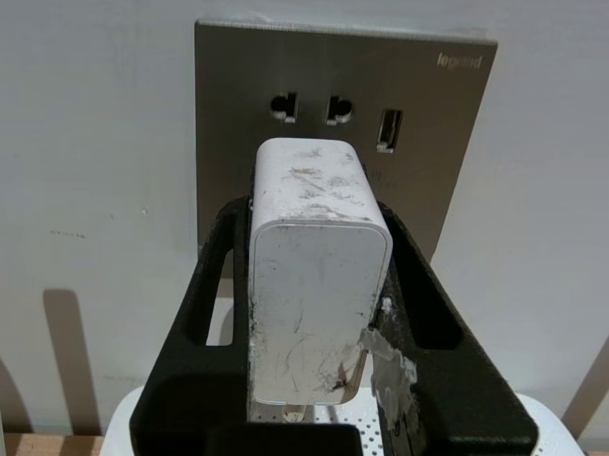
Which lies at the greater depth: the point at <436, 161> or the point at <592, 354>?
Options: the point at <436, 161> | the point at <592, 354>
Answer:
the point at <592, 354>
Of the point at <571, 1> and the point at <607, 265>, which is a longer way from the camera?
Options: the point at <571, 1> | the point at <607, 265>
Answer:
the point at <607, 265>
Is the distance from the camera to the point at <463, 385> smaller than the distance from the camera to the point at <507, 59>?
Options: Yes | No
Answer:
Yes
